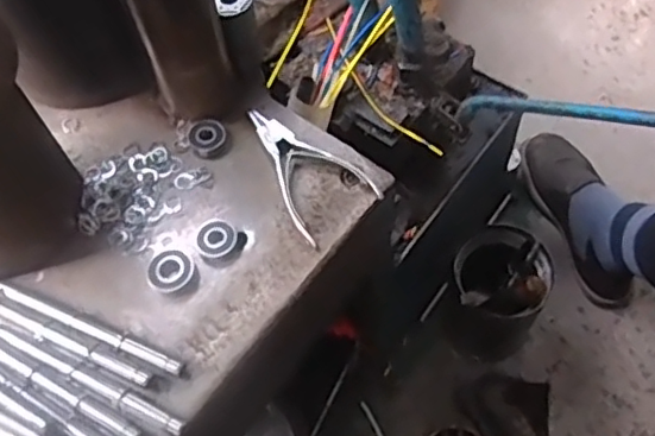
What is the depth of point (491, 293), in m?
0.807
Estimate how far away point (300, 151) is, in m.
0.546
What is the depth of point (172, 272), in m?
0.493
